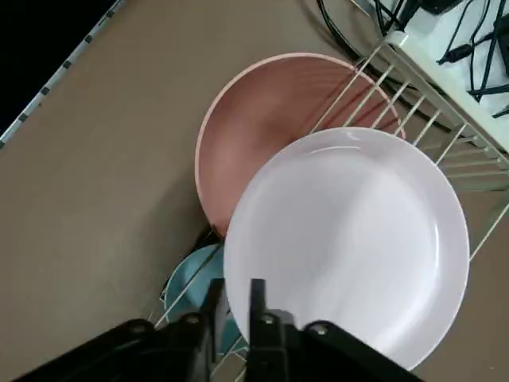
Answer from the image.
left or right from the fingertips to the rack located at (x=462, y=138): Right.
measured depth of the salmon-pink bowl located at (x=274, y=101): 33.2 cm.
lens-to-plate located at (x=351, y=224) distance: 17.6 cm.
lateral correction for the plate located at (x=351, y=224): 6.2 cm to the right.
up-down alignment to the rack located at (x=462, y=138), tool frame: 8.5 cm up.
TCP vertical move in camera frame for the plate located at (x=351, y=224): Up.
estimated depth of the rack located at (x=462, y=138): 26.7 cm.
